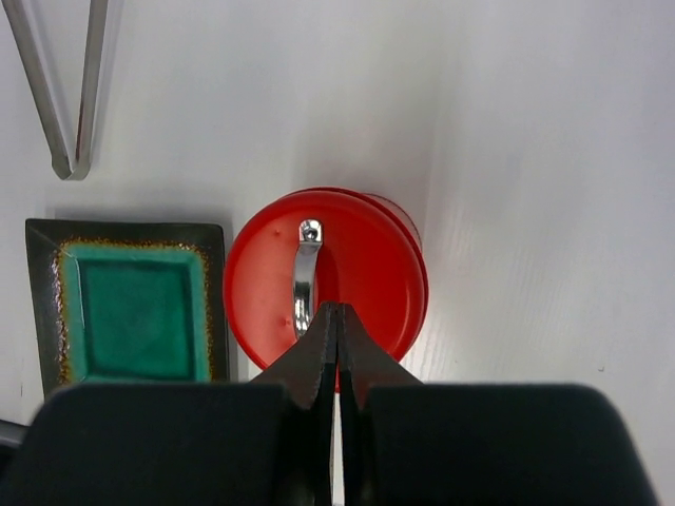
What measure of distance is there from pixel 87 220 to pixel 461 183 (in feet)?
1.189

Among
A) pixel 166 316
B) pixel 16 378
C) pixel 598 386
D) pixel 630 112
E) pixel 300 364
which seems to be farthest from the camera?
pixel 16 378

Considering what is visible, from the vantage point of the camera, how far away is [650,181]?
1.037 feet

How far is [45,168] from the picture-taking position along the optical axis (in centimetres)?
41.0

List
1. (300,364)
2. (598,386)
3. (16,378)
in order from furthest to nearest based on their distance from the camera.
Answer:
(16,378) → (598,386) → (300,364)

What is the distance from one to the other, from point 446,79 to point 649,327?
0.853 ft

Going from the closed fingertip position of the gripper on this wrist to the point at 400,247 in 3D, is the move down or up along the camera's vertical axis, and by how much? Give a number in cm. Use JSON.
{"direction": "up", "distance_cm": 2.4}

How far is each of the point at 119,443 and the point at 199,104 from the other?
0.390 meters

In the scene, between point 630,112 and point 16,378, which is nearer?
point 630,112

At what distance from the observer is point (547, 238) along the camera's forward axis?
0.336 m

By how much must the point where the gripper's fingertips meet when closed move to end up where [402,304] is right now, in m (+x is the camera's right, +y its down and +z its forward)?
(0.031, 0.003, 0.049)

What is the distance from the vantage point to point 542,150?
32.7cm

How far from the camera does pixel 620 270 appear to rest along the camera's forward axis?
33.0 cm

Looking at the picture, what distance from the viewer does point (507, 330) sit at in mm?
353

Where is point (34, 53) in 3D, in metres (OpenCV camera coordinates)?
(-0.293, -0.195, 0.390)

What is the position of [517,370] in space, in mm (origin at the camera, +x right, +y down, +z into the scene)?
(152, 98, 357)

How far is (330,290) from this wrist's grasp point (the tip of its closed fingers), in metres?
0.053

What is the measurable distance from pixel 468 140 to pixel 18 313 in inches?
19.43

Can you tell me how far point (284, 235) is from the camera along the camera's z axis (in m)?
0.205

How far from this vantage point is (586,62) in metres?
0.312

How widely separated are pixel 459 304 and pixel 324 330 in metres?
0.269

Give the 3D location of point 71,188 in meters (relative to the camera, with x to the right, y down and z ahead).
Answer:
(-0.270, -0.069, 0.409)

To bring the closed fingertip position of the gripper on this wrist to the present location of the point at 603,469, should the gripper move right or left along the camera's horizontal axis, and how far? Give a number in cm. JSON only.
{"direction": "right", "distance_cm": 2.1}

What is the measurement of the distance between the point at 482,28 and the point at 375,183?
146 mm

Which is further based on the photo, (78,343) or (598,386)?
(78,343)

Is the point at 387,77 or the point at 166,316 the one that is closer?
the point at 387,77

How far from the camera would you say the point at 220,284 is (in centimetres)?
37.2
